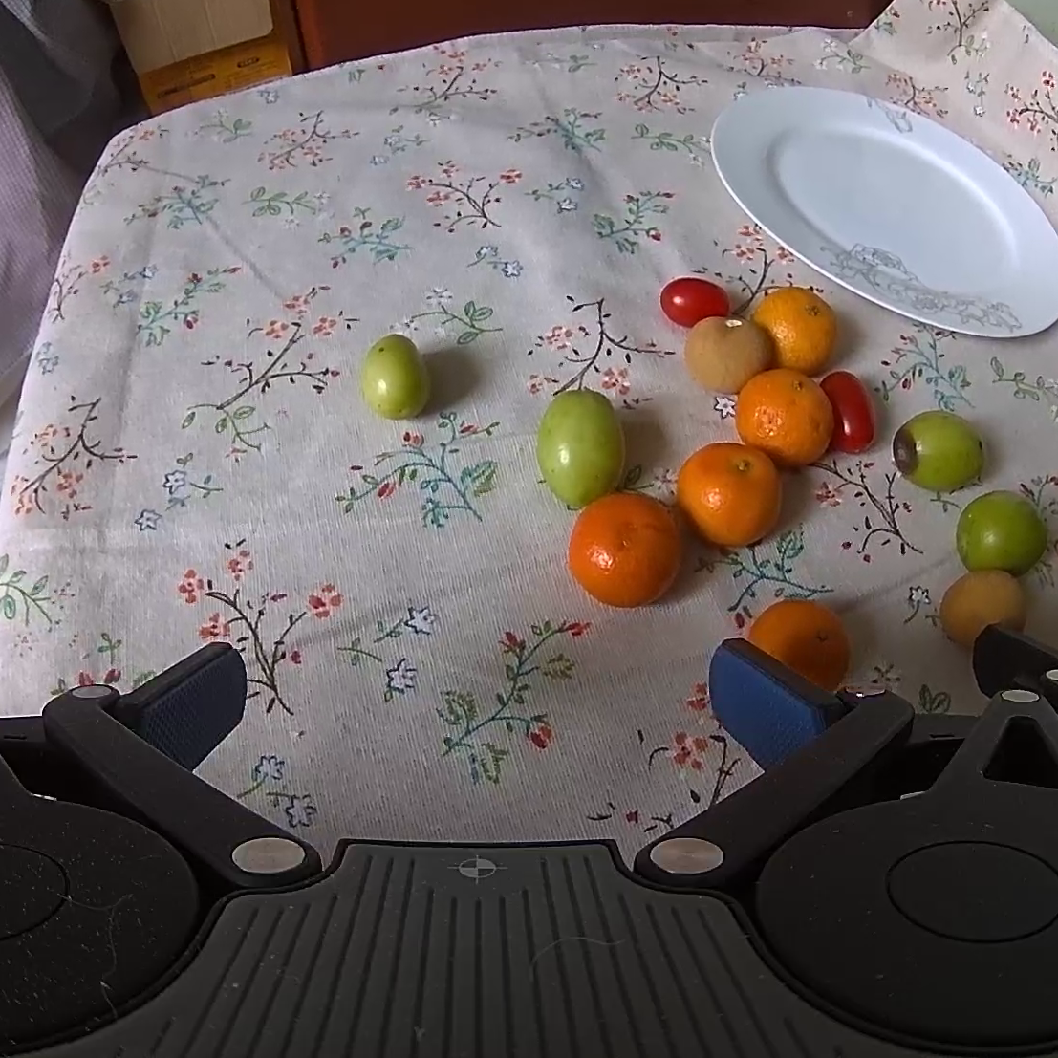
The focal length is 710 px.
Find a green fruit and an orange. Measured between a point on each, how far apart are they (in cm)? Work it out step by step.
Green fruit: pixel (581, 447), depth ≈ 21.0 cm
Orange: pixel (623, 547), depth ≈ 18.8 cm
Offset in the image plane ≈ 2.9 cm
Depth offset = 21.0 - 18.8 = 2.2 cm
Distance = √(offset in the image plane² + depth offset²) = √(2.9² + 2.2²) = 3.6 cm
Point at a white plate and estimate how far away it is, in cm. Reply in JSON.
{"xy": [868, 188], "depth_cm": 30.9}
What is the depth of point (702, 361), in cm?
23.4
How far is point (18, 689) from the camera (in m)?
0.19
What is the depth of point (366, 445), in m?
0.24
